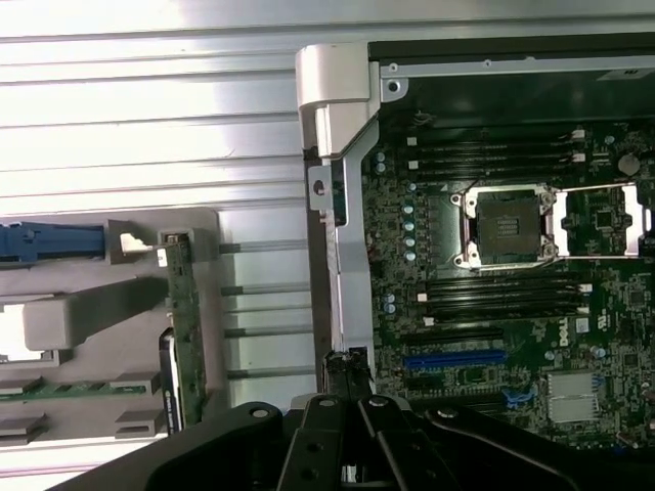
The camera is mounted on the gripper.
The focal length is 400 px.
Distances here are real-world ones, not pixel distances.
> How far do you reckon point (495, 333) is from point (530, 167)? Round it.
0.15 m
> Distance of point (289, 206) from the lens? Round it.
0.37 m
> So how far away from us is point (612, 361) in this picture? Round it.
0.37 m
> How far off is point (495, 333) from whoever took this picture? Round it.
0.36 m
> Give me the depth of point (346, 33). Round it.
0.37 m
